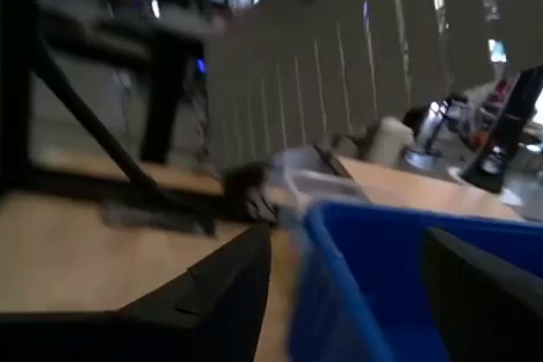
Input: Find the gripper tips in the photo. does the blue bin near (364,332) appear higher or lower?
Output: lower
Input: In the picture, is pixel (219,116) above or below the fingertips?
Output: above
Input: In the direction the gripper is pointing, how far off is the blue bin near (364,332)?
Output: 14.7 centimeters
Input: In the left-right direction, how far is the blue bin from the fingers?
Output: right: 3.5 centimeters
